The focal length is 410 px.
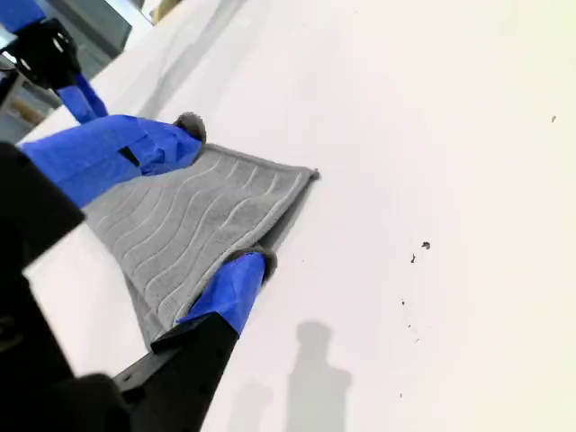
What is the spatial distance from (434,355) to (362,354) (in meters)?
0.03

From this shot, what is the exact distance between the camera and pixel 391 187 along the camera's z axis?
224mm

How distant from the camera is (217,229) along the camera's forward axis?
28.2cm

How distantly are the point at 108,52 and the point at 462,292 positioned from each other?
380.7 centimetres

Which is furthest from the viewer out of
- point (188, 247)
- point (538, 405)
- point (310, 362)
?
point (188, 247)

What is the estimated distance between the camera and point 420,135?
0.23 meters

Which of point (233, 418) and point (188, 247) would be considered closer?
point (233, 418)

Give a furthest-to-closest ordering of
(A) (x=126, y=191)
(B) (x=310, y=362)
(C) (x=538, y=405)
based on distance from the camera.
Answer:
(A) (x=126, y=191) > (B) (x=310, y=362) > (C) (x=538, y=405)

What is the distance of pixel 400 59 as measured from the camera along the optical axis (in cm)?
27.6

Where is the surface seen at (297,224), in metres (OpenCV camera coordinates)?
(0.004, 0.006, 0.250)

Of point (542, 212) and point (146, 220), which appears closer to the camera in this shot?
point (542, 212)

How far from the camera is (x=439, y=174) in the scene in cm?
21.1

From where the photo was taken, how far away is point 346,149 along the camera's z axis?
261mm

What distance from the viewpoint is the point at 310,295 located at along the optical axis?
0.711 ft

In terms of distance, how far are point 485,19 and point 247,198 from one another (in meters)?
0.19

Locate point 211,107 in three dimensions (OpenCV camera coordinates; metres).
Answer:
(-0.079, -0.108, 0.407)

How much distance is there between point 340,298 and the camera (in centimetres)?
20.5

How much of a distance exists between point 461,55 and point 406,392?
19.5 centimetres

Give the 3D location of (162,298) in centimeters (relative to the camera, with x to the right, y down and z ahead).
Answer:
(-8.8, 5.7, 27.8)

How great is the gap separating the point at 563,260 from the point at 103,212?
0.38 meters

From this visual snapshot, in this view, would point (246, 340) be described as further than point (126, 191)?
No

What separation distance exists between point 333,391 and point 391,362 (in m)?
0.03

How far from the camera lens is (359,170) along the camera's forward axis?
24.4 cm
